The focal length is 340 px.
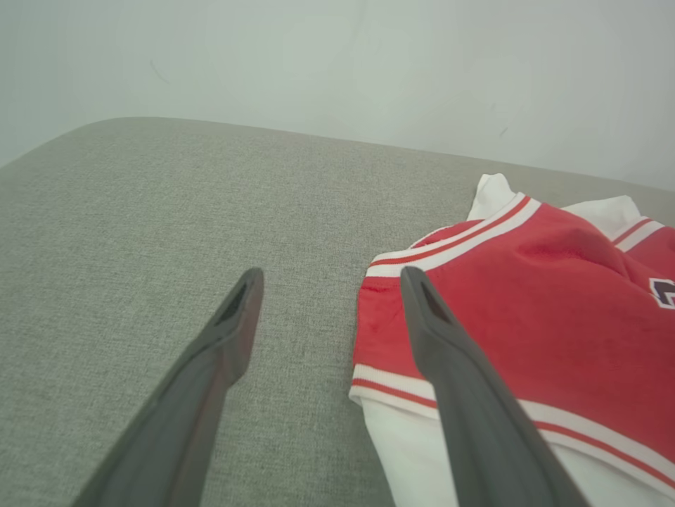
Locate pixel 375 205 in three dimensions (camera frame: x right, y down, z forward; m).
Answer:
(0.031, -0.040, 0.285)

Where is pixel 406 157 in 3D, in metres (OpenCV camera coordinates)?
(0.078, -0.109, 0.392)

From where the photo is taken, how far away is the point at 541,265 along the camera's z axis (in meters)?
0.17

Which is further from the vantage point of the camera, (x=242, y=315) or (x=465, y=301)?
(x=465, y=301)

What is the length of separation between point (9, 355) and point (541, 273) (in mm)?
267

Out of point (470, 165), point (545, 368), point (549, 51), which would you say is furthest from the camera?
point (549, 51)

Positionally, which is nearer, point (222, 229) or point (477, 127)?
point (222, 229)

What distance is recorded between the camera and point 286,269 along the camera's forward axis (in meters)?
0.22

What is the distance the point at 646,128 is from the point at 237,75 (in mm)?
680

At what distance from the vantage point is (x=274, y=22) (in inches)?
19.69

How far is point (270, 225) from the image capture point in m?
0.25

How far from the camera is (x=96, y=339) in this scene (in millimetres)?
167

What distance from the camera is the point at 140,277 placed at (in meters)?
0.20

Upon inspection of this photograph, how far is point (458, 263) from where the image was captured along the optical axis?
190 mm

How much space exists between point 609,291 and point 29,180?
0.42m

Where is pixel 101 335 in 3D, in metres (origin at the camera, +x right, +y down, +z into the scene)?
(-0.123, 0.043, 0.169)

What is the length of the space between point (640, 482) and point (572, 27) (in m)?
0.60

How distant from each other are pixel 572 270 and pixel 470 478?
0.14m

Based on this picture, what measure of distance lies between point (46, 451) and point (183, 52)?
566mm

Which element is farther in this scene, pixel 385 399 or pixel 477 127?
pixel 477 127

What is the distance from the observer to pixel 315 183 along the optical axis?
304 millimetres

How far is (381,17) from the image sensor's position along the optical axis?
0.49 metres

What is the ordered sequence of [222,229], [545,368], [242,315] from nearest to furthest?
1. [242,315]
2. [545,368]
3. [222,229]
